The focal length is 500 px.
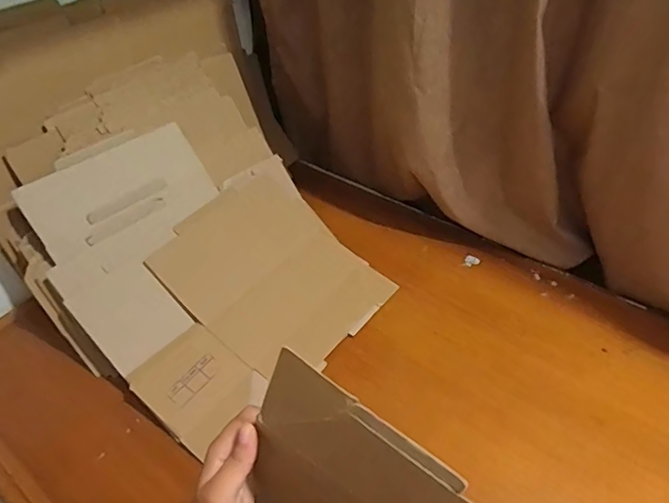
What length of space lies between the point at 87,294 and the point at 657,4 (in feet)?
2.519

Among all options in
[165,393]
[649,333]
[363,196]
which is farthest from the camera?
[363,196]

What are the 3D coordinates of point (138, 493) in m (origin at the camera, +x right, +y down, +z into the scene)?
(-0.249, 0.307, 0.631)

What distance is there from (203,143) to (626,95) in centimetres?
60.9

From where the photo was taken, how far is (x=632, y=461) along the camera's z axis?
2.012 feet

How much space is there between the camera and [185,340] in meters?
0.724

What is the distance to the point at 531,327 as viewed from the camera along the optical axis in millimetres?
780

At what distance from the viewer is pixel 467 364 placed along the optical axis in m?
0.733

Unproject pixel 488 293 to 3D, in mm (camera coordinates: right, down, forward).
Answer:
(254, 70, 835)

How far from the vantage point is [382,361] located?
74.4 centimetres

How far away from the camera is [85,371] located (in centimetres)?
73.5

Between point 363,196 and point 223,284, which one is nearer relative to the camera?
point 223,284

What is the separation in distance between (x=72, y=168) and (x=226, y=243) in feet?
0.816

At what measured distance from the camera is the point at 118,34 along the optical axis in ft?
2.629

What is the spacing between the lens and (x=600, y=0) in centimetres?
57.5

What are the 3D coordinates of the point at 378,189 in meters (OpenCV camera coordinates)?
(0.088, -0.123, 1.004)

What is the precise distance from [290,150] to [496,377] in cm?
67.3

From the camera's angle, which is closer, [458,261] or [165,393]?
[165,393]

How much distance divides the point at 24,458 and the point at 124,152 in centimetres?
46.8

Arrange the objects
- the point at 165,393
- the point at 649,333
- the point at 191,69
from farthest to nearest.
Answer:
1. the point at 191,69
2. the point at 649,333
3. the point at 165,393

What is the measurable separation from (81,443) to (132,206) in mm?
347

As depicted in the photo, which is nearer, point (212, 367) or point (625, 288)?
point (212, 367)

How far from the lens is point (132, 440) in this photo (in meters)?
0.657
